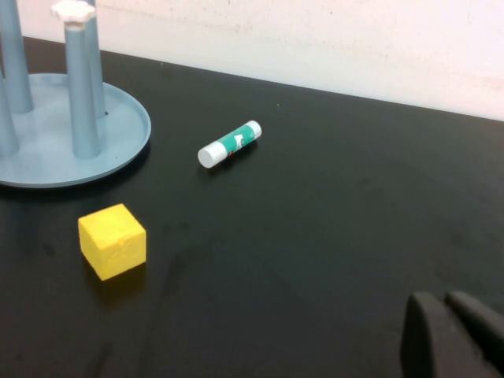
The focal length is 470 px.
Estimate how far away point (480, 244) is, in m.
0.442
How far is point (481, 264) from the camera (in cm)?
42.1
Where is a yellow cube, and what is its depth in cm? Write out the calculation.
Pixel: (113, 240)
Edges: (100, 210), (126, 271)
Apparent size = √((126 - 100)² + (271 - 210)²) = 66 px
True size ≈ 4.8 cm
Distance = focal length · true size / apparent size = 470 · 4.8 / 66 = 34.2 cm
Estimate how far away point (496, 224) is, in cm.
47.0
